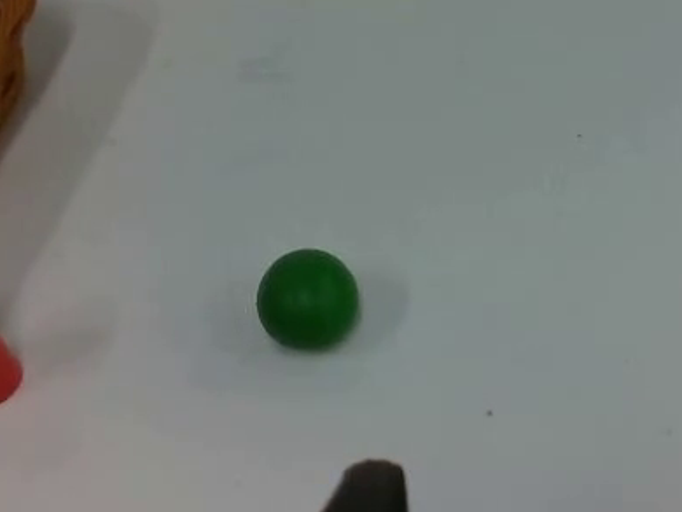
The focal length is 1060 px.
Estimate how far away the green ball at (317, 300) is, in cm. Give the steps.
Actual size: about 4.3 cm
Opposite edges: (257, 300), (357, 300)
Size in pixels = 357 - 257 = 100 px
Depth = focal length * actual size / size in pixels = 1060 * 4.3 / 100 = 45.6 cm
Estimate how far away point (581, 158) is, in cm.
54.3
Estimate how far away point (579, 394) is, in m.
0.45
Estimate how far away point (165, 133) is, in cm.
57.9
